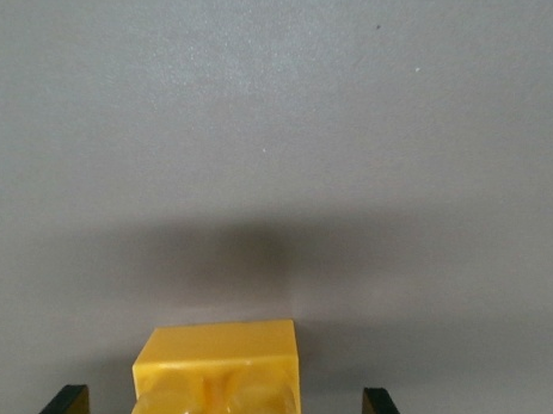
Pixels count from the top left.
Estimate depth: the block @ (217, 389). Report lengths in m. Close to 0.167 m.
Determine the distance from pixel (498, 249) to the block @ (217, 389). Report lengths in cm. 13.4 cm
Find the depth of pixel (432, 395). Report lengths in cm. About 21.4 cm from the camera.
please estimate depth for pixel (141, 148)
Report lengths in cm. It's roughly 19.4 cm from the lens.
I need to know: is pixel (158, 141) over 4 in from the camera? yes
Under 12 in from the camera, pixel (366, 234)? yes
